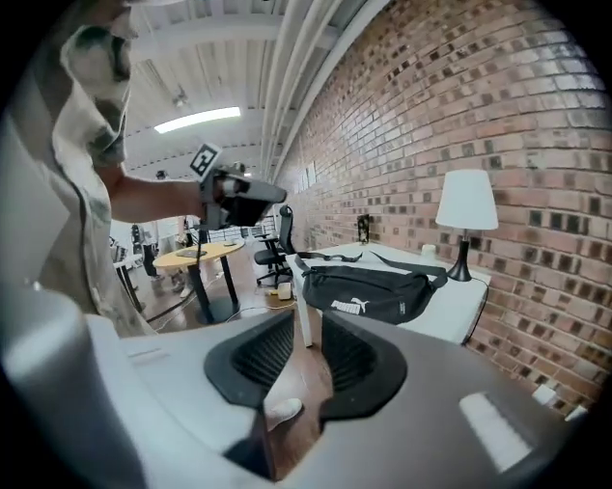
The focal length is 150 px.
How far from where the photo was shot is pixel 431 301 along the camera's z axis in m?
0.312

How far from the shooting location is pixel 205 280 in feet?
7.790

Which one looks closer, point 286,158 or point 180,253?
point 180,253

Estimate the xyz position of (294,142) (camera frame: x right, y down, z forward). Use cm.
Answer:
(-20.8, -186.8, 232.2)

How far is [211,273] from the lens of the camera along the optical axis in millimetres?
2711

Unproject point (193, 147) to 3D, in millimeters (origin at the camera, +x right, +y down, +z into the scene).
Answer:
(-2945, -2520, 2797)

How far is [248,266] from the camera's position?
2.973 meters

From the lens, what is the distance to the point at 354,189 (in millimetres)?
1065

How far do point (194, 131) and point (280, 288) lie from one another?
140.37 inches

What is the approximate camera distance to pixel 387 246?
33.30 inches

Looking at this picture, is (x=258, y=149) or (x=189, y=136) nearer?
(x=189, y=136)

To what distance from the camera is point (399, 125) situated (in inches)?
21.82

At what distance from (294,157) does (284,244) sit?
1.703 m

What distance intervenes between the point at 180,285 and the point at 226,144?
3565 mm

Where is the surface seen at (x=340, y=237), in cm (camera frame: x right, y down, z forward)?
(34.3, -6.7, 143.1)

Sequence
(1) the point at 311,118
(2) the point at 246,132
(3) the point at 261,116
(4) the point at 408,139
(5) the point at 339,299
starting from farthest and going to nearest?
(2) the point at 246,132
(3) the point at 261,116
(1) the point at 311,118
(4) the point at 408,139
(5) the point at 339,299

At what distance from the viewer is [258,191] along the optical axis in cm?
21.9

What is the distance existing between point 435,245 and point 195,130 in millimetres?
4065

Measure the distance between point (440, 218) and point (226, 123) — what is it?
3.520 metres

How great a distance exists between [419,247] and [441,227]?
0.159 m

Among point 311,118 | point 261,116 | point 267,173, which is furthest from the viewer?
point 267,173

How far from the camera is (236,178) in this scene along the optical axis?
0.213m

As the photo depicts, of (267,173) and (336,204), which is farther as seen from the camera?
(267,173)
